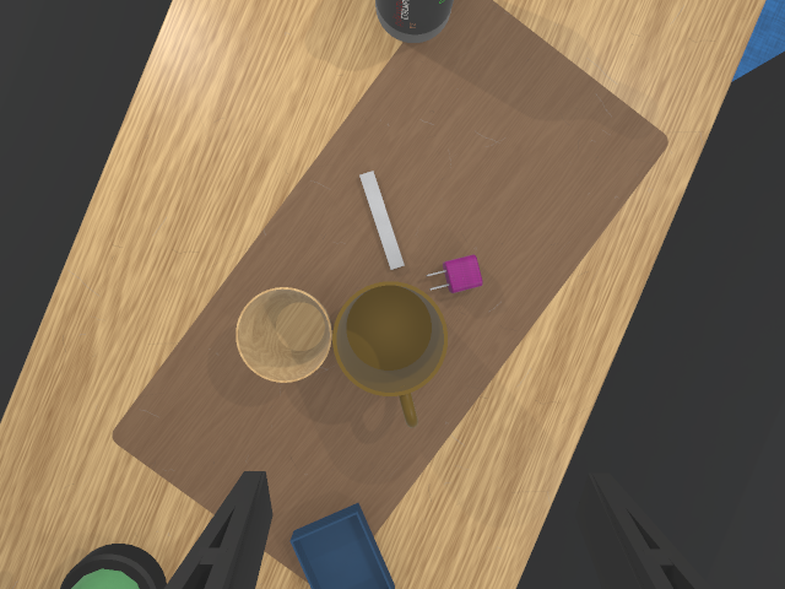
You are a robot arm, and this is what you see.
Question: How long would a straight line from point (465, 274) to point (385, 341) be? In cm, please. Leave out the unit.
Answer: 10

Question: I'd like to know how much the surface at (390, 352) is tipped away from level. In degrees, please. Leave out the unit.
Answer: 0

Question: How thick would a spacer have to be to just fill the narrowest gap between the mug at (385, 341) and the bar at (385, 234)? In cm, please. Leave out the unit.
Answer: 1

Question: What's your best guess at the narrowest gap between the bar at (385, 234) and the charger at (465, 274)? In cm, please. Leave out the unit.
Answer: 2

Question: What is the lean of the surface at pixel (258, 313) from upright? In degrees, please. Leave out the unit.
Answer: 10

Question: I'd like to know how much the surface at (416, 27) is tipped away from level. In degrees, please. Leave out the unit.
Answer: 90

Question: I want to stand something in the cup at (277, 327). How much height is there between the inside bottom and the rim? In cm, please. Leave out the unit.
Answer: 7

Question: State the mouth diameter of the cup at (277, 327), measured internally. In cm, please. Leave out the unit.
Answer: 7

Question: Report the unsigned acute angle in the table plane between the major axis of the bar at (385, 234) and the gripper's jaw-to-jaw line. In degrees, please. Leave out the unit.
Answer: 71

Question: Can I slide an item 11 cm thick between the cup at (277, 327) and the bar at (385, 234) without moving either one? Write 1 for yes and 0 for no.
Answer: 0

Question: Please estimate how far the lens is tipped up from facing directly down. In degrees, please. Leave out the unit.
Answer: 2

